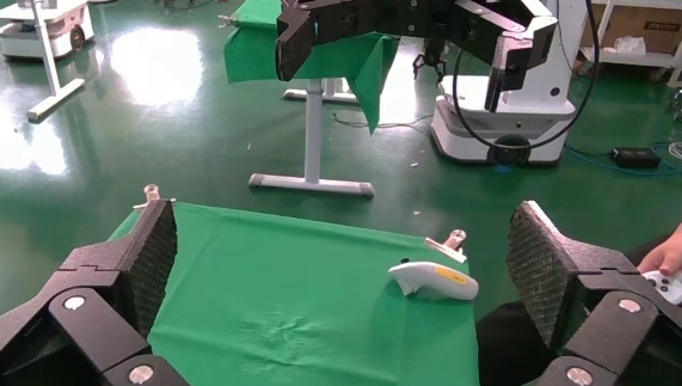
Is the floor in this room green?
Yes, the floor is green.

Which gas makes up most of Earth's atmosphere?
Nitrogen

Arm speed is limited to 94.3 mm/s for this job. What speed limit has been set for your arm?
The arm speed limit is 94.3 mm/s.

What's the camera depth reading for the cloth @ (317, 316)? [meters] Format: JSON
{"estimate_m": 0.75}

Estimate how far from the lens pixel (633, 206) is. [meters] Format: JSON
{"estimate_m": 2.41}

Looking at this photo, what's the depth of pixel (219, 159)? [meters] Format: JSON
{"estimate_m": 2.42}

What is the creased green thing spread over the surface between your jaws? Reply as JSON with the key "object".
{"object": "cloth"}

Now find how far the cloth @ (317, 316) is from pixel (61, 161). [meters] Format: JSON
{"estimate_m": 2.01}

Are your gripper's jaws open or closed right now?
Wide open

